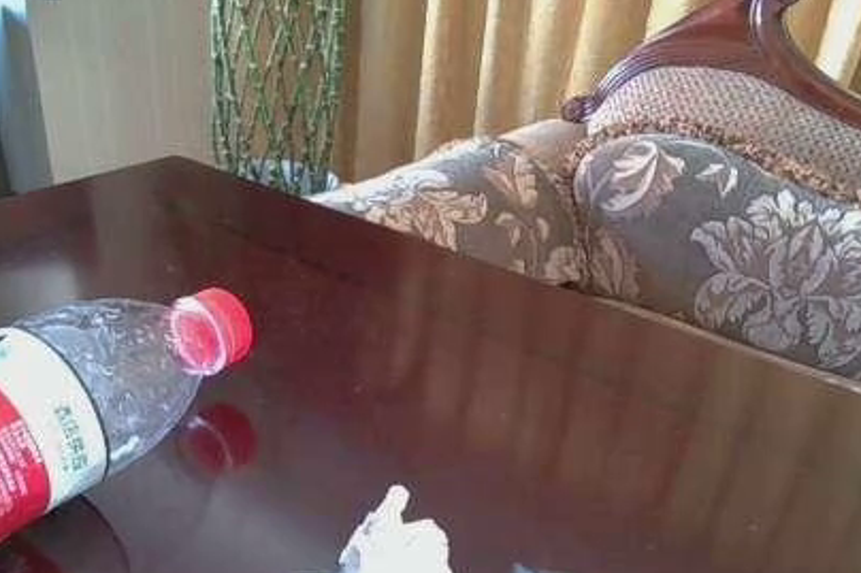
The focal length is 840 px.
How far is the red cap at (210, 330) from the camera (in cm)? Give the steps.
Physical size ~ 3.1 cm
Endpoints: (194, 295), (226, 364)
Size in pixels = sqrt((226 - 194)**2 + (364 - 295)**2) = 76 px
Distance from the camera = focal length * physical size / size in pixels = 840 * 3.1 / 76 = 34.3 cm
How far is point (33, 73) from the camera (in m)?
2.294
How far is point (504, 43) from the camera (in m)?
2.235
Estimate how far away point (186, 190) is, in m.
0.576
